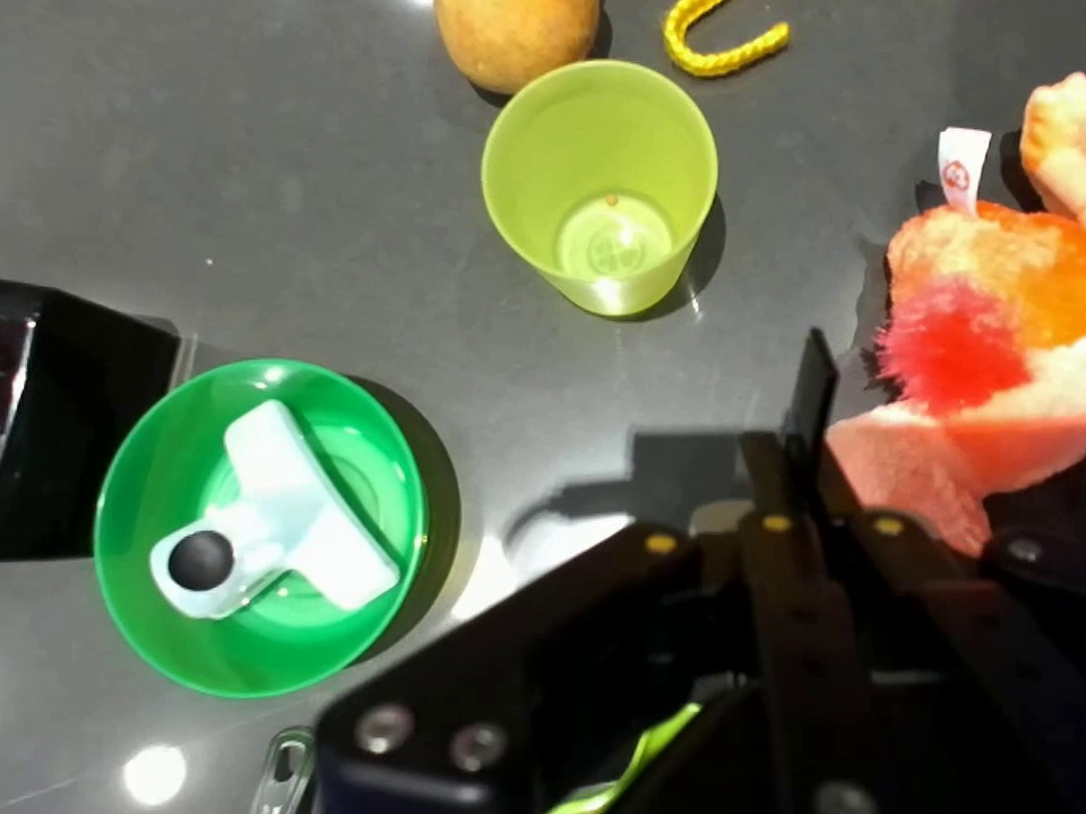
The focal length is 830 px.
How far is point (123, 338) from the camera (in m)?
0.33
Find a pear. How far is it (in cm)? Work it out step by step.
Location: (520, 35)
Edges: (445, 48), (594, 48)
Span in pixels = 594 - 445 = 149 px
Real span ≈ 6.1 cm
Distance from the camera = focal length · real span / span in pixels = 830 · 6.1 / 149 = 34.0 cm
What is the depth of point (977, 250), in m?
0.28
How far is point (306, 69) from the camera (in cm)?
37.9
